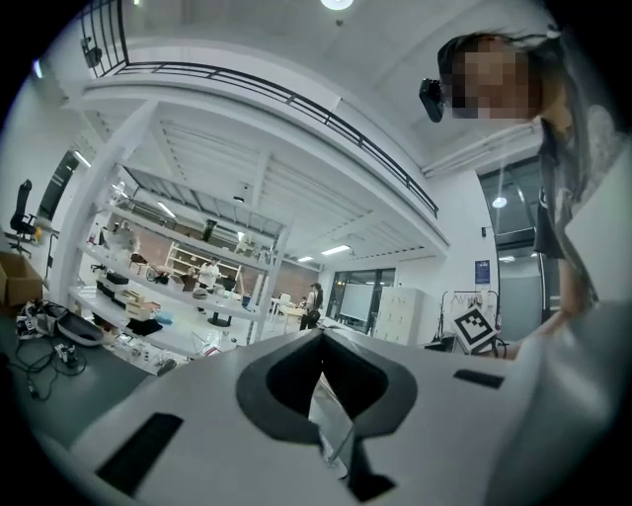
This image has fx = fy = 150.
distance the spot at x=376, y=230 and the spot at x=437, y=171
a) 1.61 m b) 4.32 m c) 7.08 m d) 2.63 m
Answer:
d
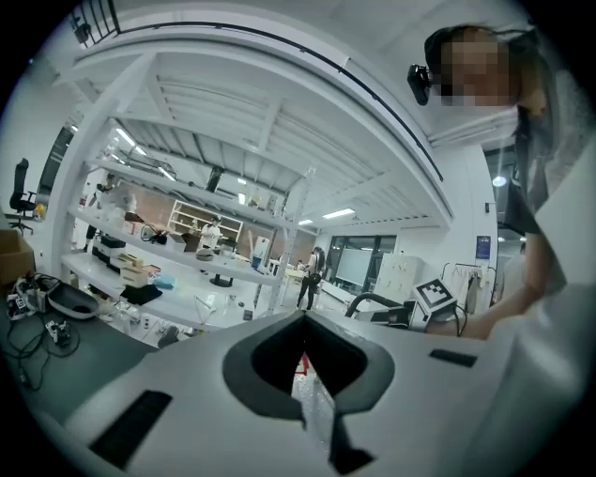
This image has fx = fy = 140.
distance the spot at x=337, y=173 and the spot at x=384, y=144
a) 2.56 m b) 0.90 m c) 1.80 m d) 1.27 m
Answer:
d
